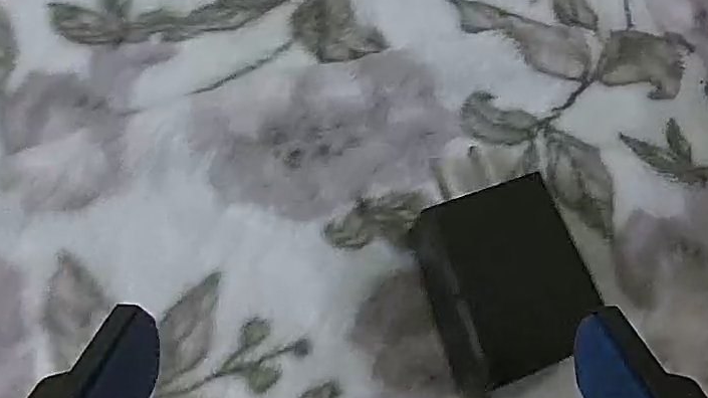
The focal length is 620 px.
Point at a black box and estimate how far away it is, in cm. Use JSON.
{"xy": [506, 293], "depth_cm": 15.2}
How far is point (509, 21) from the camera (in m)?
0.211
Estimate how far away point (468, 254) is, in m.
0.156
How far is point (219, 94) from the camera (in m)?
0.185
